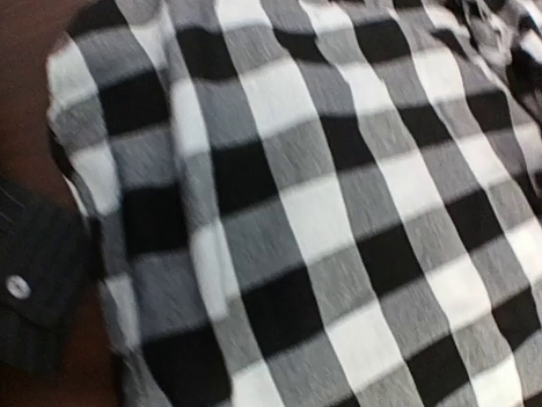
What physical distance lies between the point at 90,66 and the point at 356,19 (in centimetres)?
20.4

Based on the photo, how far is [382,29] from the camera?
0.288 m

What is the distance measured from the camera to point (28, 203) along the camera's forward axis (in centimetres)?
19.8

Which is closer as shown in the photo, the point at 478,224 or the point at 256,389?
the point at 256,389

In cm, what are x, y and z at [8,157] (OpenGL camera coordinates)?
(-16.7, 3.4, -21.1)

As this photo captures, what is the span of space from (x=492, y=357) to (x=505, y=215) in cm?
10.6

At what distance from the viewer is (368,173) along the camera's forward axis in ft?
0.803

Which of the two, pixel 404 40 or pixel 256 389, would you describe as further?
pixel 404 40

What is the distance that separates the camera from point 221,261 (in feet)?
0.660

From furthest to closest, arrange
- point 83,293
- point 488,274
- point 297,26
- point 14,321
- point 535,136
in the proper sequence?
point 535,136, point 297,26, point 488,274, point 83,293, point 14,321

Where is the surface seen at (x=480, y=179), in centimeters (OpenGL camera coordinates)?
(15.7, 2.1, -26.5)

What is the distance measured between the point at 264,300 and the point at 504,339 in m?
0.168

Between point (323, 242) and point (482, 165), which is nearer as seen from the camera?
point (323, 242)

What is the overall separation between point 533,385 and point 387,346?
0.129 meters

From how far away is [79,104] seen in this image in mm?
220

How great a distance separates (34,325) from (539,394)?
0.332 metres

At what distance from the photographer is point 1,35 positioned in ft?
0.796

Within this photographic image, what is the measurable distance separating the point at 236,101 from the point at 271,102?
2.2 centimetres

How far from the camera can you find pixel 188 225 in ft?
0.672

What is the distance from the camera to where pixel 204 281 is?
0.637 feet

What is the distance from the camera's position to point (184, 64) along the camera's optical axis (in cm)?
23.4

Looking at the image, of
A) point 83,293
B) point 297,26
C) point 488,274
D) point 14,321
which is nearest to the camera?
point 14,321

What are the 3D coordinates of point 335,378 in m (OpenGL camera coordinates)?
(0.035, -0.096, -0.198)
